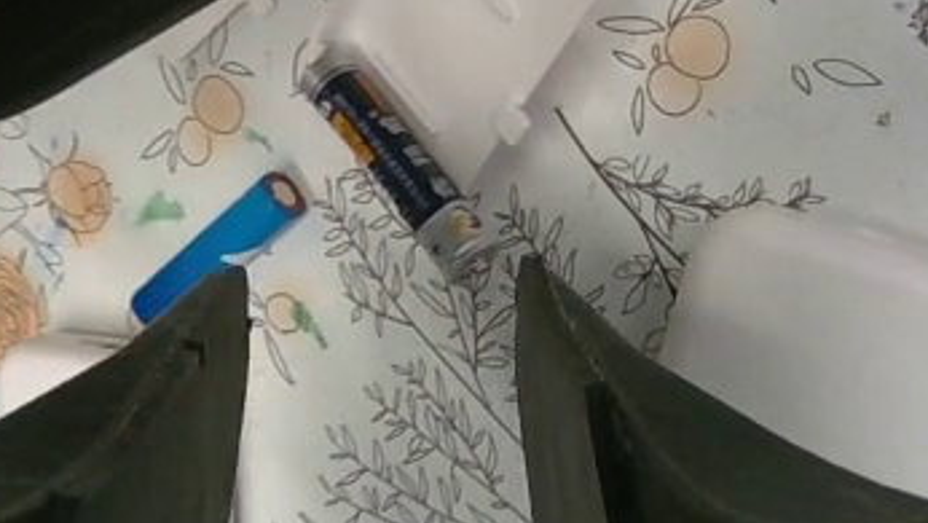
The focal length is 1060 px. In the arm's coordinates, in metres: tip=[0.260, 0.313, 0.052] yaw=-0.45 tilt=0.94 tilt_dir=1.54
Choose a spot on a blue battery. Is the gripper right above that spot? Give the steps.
Blue battery: at (269, 210)
Going straight down, the gripper lands at: (449, 271)
Offset right in the picture ≈ -0.042 m
Offset up in the picture ≈ 0.006 m
Picture right, in the arm's axes = (cos(yaw), sin(yaw)) = (cos(-0.45), sin(-0.45)) = (0.900, -0.435)
Picture up, in the arm's axes = (-sin(yaw), cos(yaw)) = (0.435, 0.900)
Move = offset right · picture right + offset up · picture up = -0.042 · (0.900, -0.435) + 0.006 · (0.435, 0.900) = (-0.035, 0.024) m
Goal = tip + move = (0.260, 0.313) + (-0.035, 0.024) = (0.225, 0.337) m
Length of the move = √((-0.035)² + 0.024²) = 0.042 m
Lined up (within 0.02 m)? 0.042 ≥ 0.02, so no
